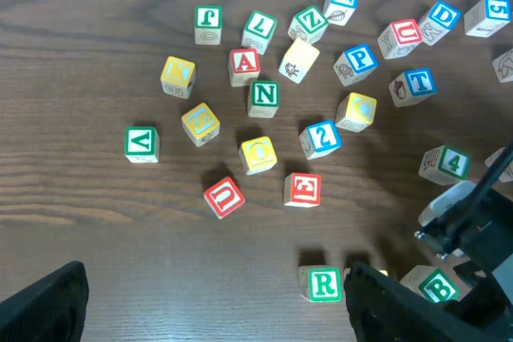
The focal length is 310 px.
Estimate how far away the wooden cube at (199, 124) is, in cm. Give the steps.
Real size ≈ 3.3 cm
Edges: (187, 133), (214, 115)
Apparent size = √((214 − 187)² + (133 − 115)²) = 32 px
Distance = focal length × real size / apparent size = 310 × 3.3 / 32 = 32.0 cm
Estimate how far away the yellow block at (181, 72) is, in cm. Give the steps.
Real size ≈ 2.9 cm
Edges: (165, 67), (191, 76)
Apparent size = √((191 − 165)² + (76 − 67)²) = 28 px
Distance = focal length × real size / apparent size = 310 × 2.9 / 28 = 32.1 cm
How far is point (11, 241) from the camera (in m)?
0.314
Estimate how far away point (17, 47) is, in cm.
36.0
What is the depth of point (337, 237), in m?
0.327
